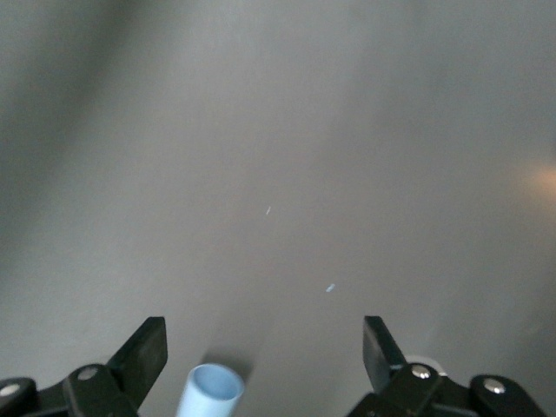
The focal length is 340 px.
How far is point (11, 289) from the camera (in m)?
0.478
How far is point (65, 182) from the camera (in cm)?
48.2
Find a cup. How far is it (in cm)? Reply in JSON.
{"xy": [208, 393], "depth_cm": 50.2}
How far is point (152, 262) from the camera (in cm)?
50.4
